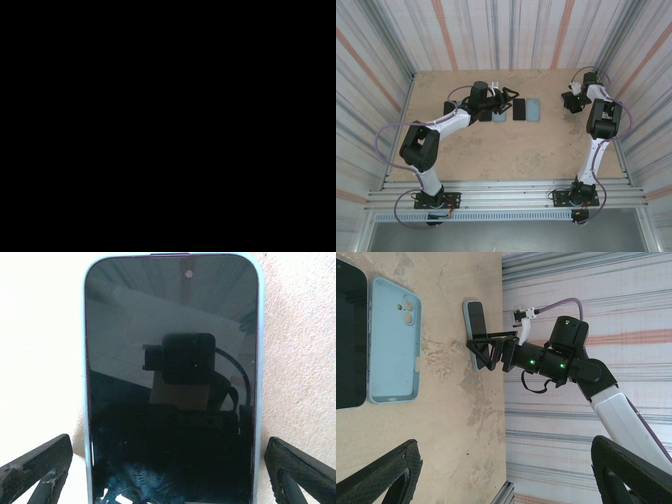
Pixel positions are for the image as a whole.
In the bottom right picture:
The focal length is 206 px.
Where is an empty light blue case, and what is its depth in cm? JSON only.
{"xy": [392, 357], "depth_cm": 26.0}
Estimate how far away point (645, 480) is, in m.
0.061
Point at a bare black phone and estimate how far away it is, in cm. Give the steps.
Position in the image: (348, 335)
Edge pixels: (351, 265), (351, 407)
Size in pixels = 407 − 265 = 142 px
Real size ≈ 14.5 cm
Depth = focal length × real size ÷ size in pixels = 206 × 14.5 ÷ 142 = 21.0 cm
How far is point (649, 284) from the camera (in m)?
0.545
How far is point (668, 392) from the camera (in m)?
0.542
